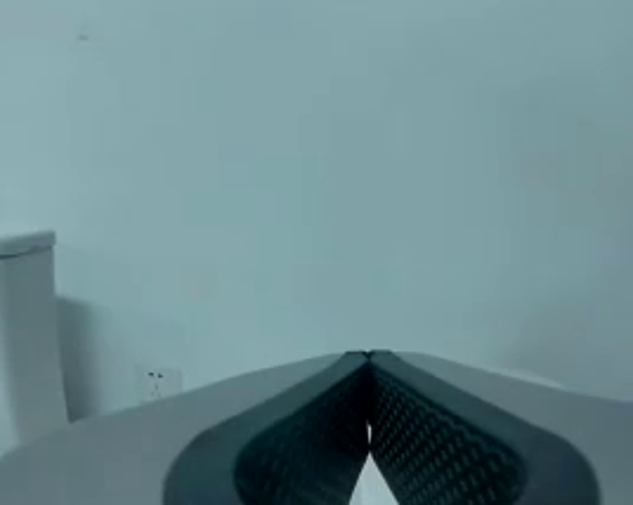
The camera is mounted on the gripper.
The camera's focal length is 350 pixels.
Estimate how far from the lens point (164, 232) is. 56.1 cm
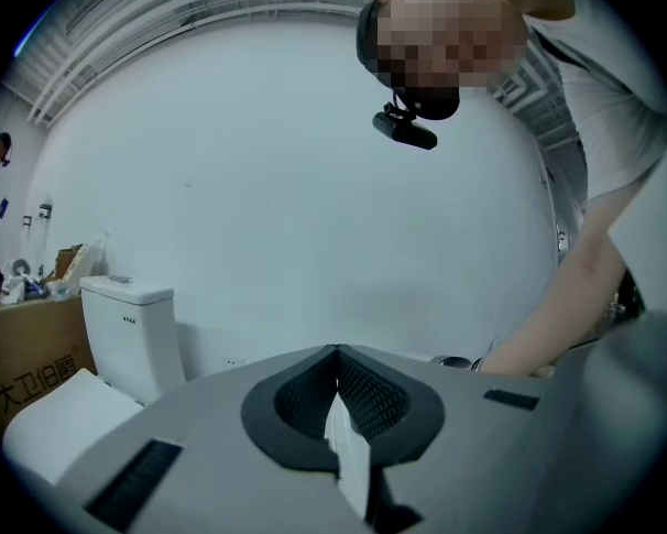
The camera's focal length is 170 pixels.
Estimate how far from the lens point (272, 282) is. 46.0 cm
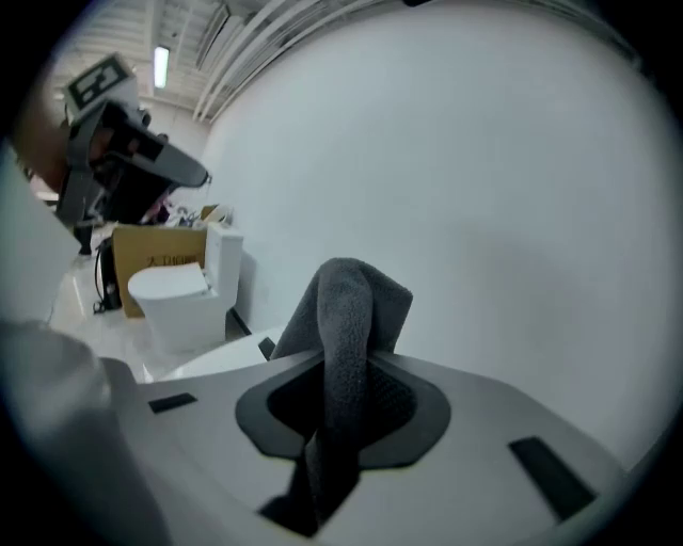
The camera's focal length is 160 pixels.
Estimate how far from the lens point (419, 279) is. 36.0 cm
